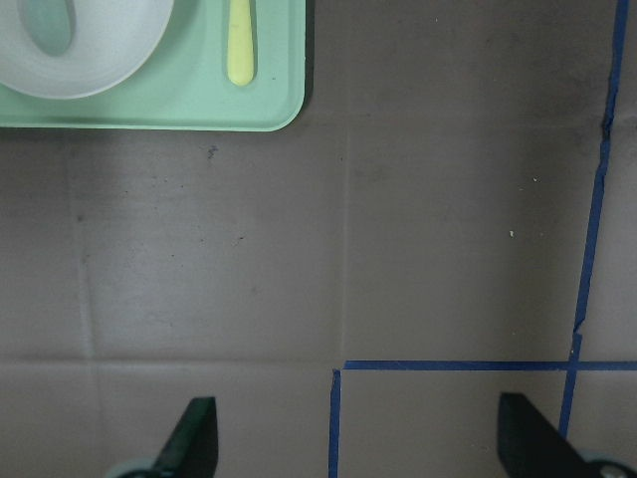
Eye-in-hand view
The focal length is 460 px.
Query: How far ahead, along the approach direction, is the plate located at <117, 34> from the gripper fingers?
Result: 9.7 inches
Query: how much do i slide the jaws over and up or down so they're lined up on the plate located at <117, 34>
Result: left: 7.2 inches, then up: 8.1 inches
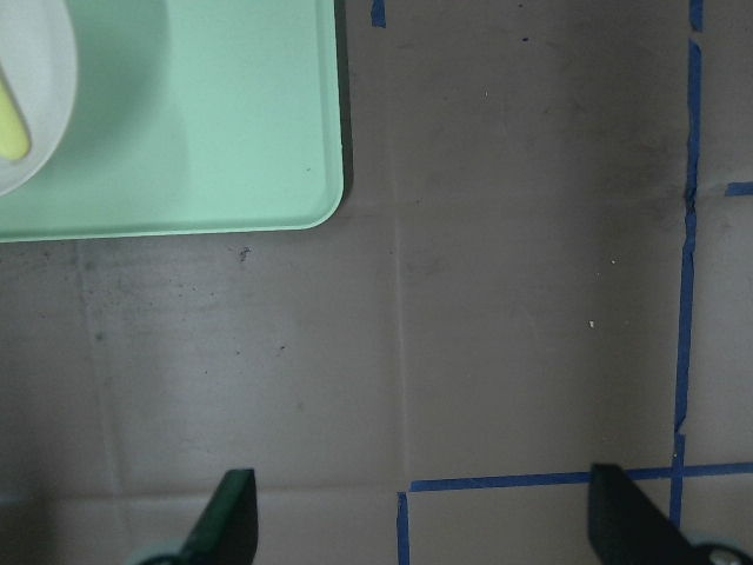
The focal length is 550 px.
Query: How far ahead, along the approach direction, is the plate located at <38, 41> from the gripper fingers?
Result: 10.2 inches
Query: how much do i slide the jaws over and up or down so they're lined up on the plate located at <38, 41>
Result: left: 10.4 inches, then up: 8.3 inches
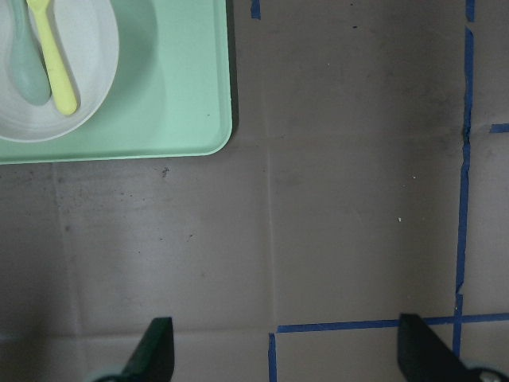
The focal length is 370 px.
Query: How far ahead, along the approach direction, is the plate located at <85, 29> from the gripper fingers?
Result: 10.3 inches
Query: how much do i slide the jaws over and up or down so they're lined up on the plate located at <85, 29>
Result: left: 7.9 inches, then up: 8.2 inches
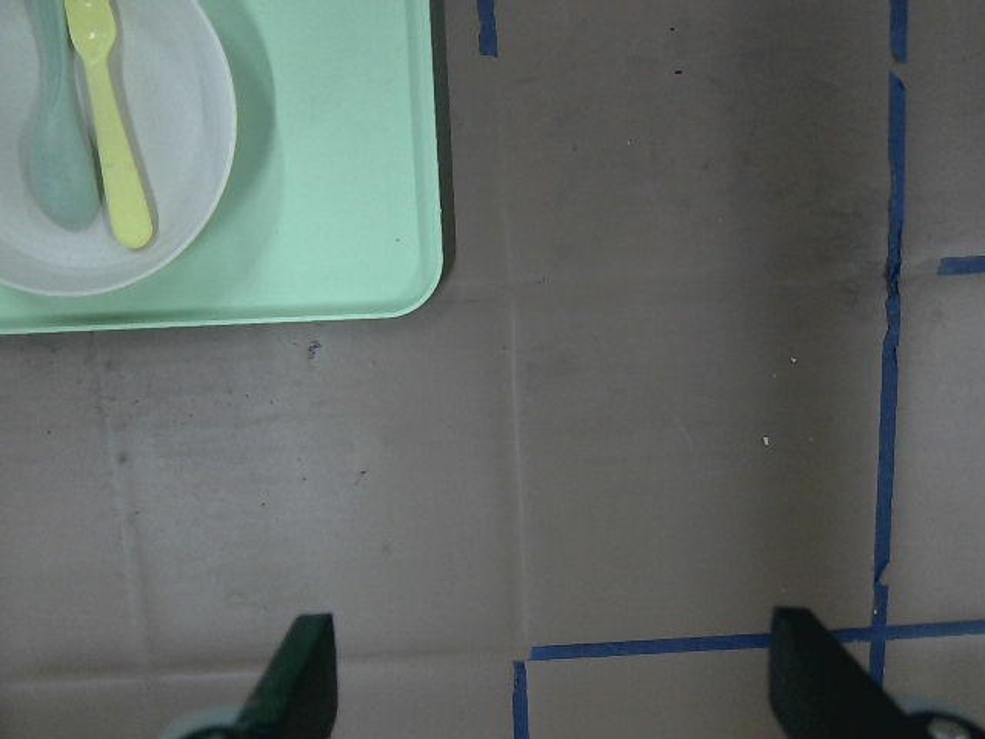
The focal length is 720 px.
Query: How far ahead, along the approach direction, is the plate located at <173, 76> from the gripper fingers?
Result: 10.3 inches
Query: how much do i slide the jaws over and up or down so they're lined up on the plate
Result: left: 7.7 inches, then up: 7.8 inches
